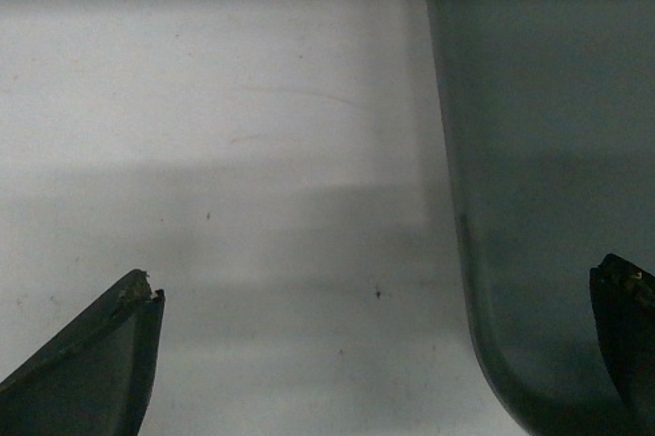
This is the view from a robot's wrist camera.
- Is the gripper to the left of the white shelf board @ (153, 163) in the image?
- nope
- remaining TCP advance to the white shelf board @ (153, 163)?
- Roughly 4.8 cm.
